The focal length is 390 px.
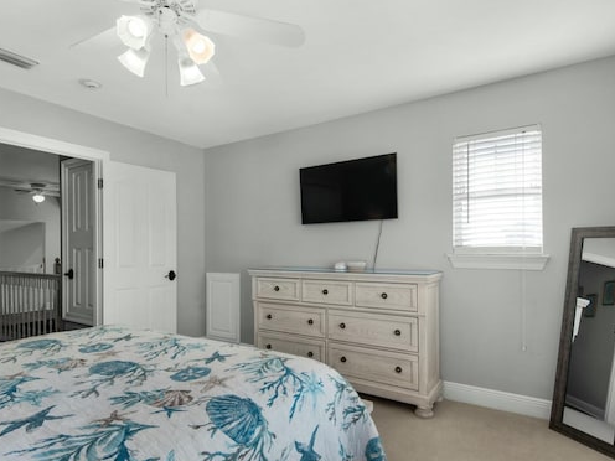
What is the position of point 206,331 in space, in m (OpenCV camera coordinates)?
(-1.19, 1.19, 4.48)

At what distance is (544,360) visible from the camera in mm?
2742

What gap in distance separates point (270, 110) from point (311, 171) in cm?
68

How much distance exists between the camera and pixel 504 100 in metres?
2.93

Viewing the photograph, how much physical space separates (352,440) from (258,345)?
2093 millimetres

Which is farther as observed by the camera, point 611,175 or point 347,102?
point 347,102

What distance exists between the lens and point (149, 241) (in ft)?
13.0

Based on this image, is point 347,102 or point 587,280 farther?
point 347,102

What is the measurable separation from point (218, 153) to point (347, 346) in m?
2.74

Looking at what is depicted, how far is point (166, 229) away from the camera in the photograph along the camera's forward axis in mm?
4143

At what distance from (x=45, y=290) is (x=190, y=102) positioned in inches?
106

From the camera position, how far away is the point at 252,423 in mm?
1146

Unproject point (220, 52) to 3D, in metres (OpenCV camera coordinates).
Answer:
(-0.56, -1.13, 2.47)

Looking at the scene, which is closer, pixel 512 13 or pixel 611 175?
pixel 512 13

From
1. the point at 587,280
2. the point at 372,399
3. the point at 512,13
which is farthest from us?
the point at 372,399

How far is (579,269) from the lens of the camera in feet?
8.51

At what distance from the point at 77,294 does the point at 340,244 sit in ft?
10.9

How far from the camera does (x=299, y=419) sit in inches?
50.5

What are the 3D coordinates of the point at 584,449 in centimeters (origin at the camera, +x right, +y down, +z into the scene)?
(165, 131, 232)

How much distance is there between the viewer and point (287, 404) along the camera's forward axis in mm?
1286

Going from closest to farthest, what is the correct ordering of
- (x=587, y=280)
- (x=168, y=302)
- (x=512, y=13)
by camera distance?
1. (x=512, y=13)
2. (x=587, y=280)
3. (x=168, y=302)

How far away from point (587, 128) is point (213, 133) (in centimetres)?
324

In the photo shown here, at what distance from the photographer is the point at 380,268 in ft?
11.2
